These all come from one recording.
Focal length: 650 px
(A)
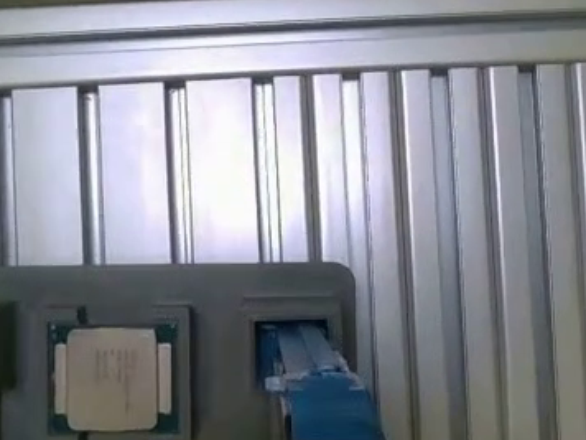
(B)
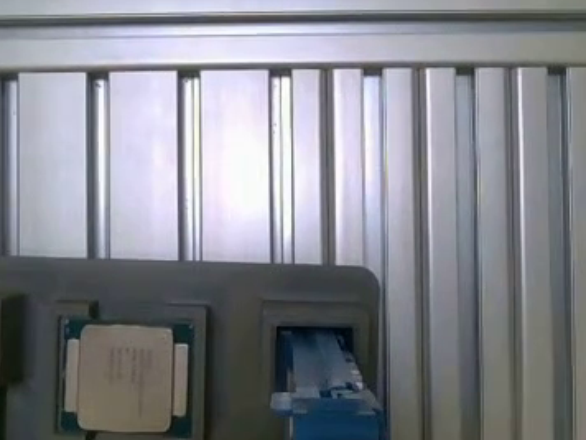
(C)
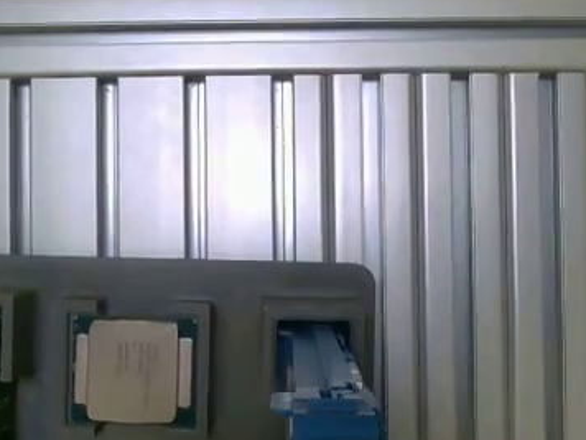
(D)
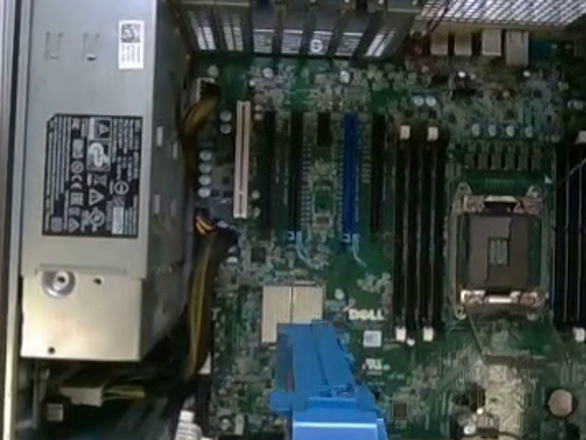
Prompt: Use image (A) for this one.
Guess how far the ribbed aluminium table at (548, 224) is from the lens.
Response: 29.1cm

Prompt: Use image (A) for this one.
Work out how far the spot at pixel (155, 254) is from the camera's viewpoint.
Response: 28.7cm

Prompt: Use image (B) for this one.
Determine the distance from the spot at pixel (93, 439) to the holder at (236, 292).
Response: 8.5cm

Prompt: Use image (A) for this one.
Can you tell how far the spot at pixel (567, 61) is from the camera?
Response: 29.5cm

